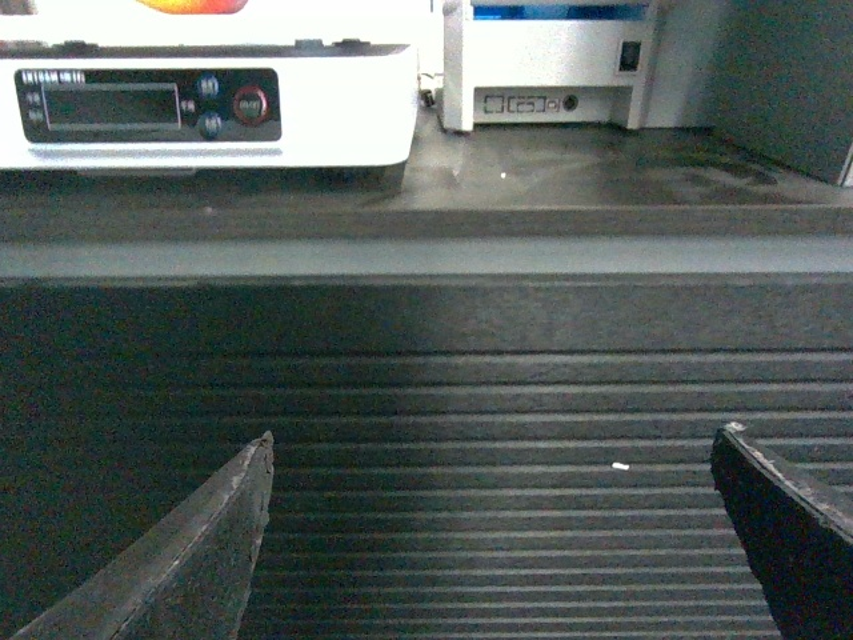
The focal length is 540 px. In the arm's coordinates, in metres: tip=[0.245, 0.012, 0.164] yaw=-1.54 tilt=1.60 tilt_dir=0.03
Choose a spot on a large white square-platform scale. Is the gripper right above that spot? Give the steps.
Large white square-platform scale: pixel (201, 112)
Going straight down, the gripper lands at: (480, 526)
Error right in the picture ≈ -0.132 m
Error up in the picture ≈ 0.216 m
Picture right, in the arm's axes = (cos(yaw), sin(yaw)) = (cos(-1.54), sin(-1.54)) = (0.031, -1.000)
Picture up, in the arm's axes = (-sin(yaw), cos(yaw)) = (1.000, 0.031)
Move = error right × picture right + error up × picture up = -0.132 × (0.031, -1.000) + 0.216 × (1.000, 0.031) = (0.212, 0.139) m
Goal = tip + move = (0.245, 0.012) + (0.212, 0.139) = (0.457, 0.151) m
Distance to move = √(0.212² + 0.139²) = 0.254 m
Lined up (within 0.02 m)? 0.254 ≥ 0.02, so no
